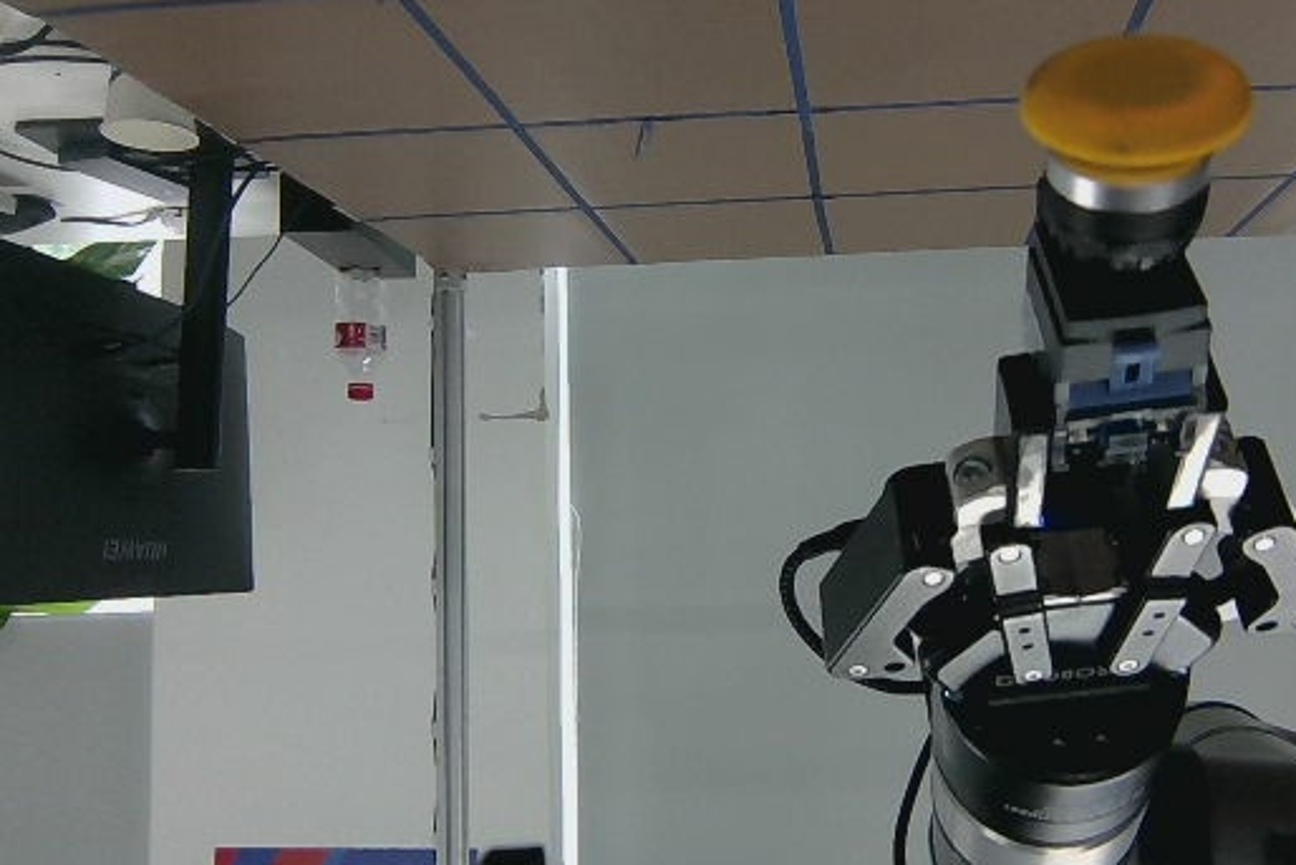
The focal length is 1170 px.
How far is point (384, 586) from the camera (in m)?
2.629
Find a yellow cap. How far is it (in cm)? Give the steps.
Position in the image: (1128, 109)
Opposite edges: (1022, 109), (1249, 109)
Span in pixels = 1249 − 1022 = 227 px
True span ≈ 4.1 cm
Depth = focal length × true span ÷ span in pixels = 1170 × 4.1 ÷ 227 = 21.1 cm
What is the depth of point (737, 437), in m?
2.626
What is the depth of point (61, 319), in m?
1.083
